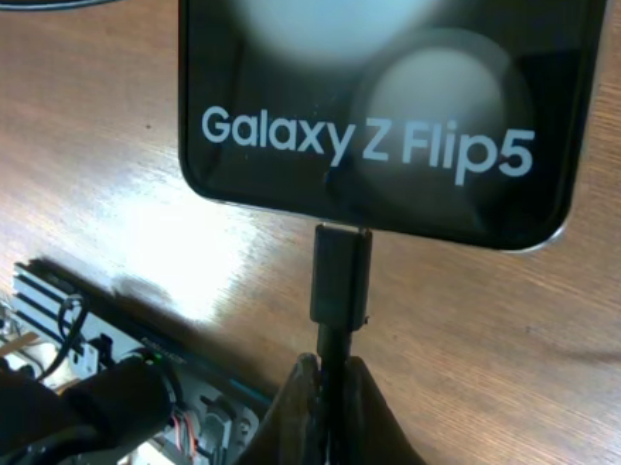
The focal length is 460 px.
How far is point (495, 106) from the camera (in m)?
0.066
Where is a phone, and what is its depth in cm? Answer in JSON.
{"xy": [389, 71], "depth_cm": 7.1}
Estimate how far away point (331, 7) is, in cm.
7.3
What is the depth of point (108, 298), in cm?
41.5
